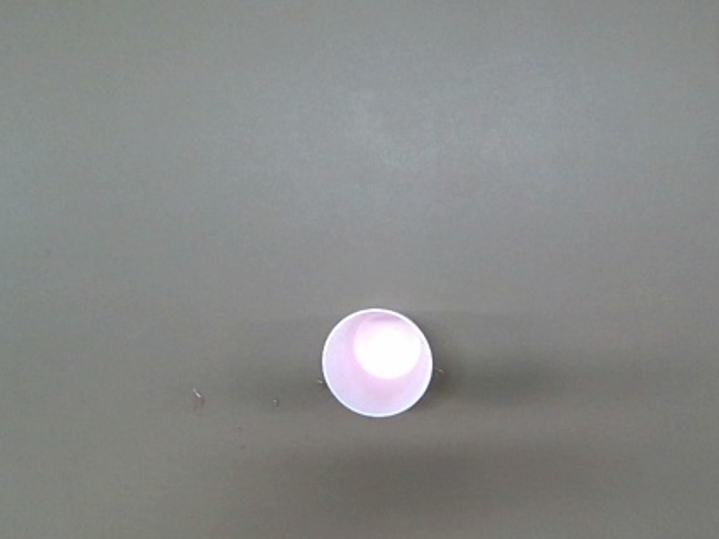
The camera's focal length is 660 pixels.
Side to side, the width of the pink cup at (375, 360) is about 85 mm.
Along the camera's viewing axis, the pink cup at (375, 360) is 528 mm out.
